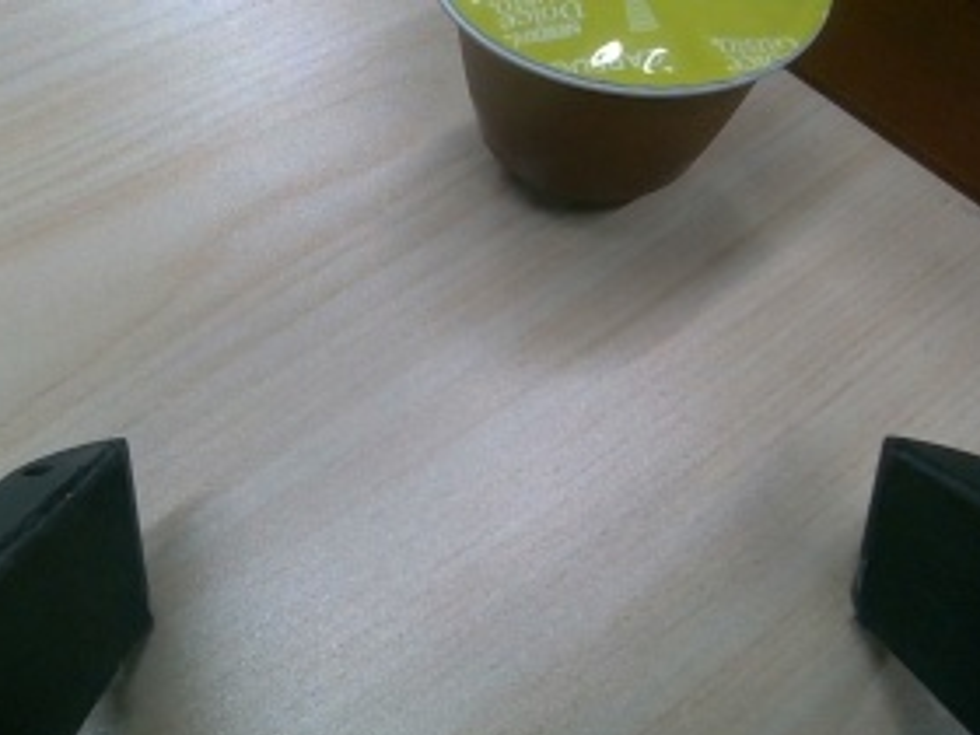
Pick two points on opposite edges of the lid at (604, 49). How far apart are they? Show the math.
True size ~ 3.8 cm
Endpoints: (495, 49), (803, 49)
Apparent size = 803 - 495 = 308 px
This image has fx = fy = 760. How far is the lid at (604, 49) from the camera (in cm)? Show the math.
Depth = focal length * true size / apparent size = 760 * 3.8 / 308 = 9.4 cm
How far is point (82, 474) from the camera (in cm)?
7.9
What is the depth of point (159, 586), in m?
0.104
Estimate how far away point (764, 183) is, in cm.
13.5
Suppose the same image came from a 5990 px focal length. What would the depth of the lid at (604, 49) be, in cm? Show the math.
Depth = focal length * true size / apparent size = 5990 * 3.8 / 308 = 73.9 cm
